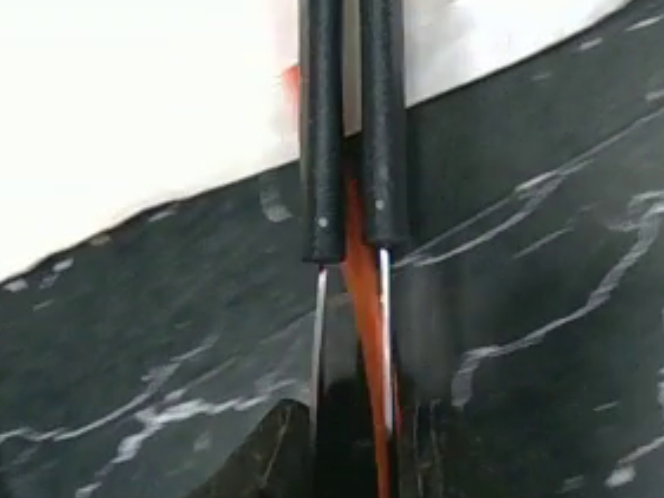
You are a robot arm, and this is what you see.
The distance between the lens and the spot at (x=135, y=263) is 0.167 m.
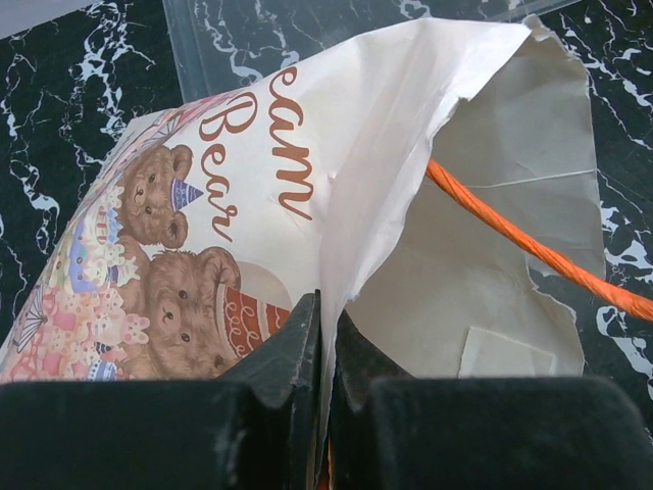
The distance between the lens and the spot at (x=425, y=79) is 0.127 m.
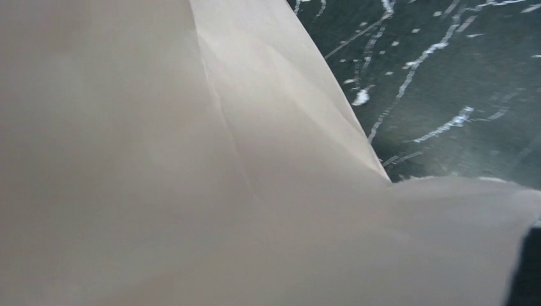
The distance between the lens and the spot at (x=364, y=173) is 0.136 m.
